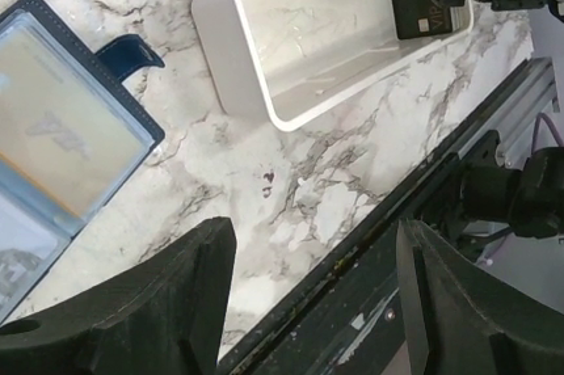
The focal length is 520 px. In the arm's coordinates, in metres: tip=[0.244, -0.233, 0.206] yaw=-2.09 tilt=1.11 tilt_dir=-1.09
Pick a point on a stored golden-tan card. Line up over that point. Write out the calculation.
Stored golden-tan card: pixel (20, 101)
Where the gripper would land: (69, 196)
Offset right in the picture ≈ -0.024 m
Offset up in the picture ≈ 0.048 m
Picture right, in the arm's axes = (cos(yaw), sin(yaw)) = (cos(-2.09), sin(-2.09)) = (-0.496, -0.868)
Picture up, in the arm's axes = (-sin(yaw), cos(yaw)) = (0.868, -0.496)
Move = offset right × picture right + offset up × picture up = -0.024 × (-0.496, -0.868) + 0.048 × (0.868, -0.496) = (0.054, -0.003) m
New position = tip + move = (0.244, -0.233) + (0.054, -0.003) = (0.298, -0.236) m
Length of the move = √(0.054² + (-0.003)²) = 0.054 m
Already lined up (within 0.02 m)? 0.054 ≥ 0.02, so no
